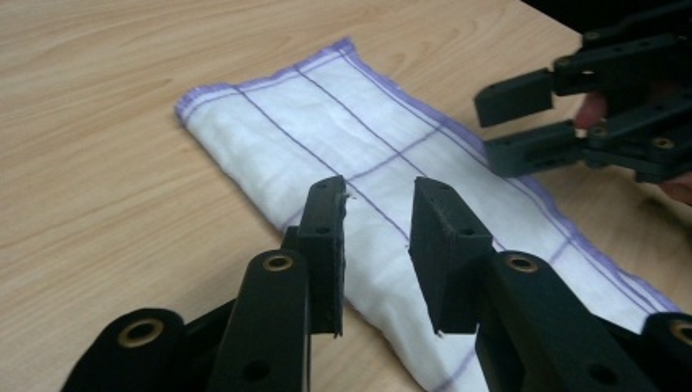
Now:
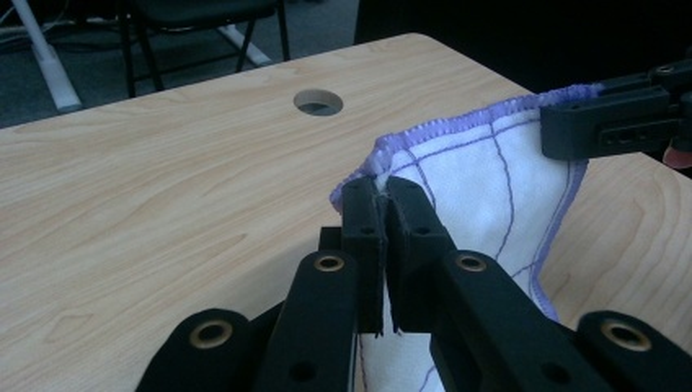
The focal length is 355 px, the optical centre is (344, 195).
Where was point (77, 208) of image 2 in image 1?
out of view
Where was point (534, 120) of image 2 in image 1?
moved
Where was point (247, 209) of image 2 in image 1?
[172, 59]
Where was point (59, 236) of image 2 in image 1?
out of view
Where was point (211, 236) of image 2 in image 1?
[132, 79]
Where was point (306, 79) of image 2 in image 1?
out of view
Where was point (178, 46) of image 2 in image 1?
out of view
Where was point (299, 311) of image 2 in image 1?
on the gripper
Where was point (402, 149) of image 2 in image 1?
moved
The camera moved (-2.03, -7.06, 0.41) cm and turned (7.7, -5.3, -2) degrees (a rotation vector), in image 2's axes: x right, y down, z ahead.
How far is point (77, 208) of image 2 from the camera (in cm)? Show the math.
Match in image 1: out of view, so can't triangulate
Depth by eye ~ 22.8 cm
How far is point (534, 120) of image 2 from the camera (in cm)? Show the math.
Match in image 1: it moved, so can't triangulate
Depth by eye ~ 14.2 cm
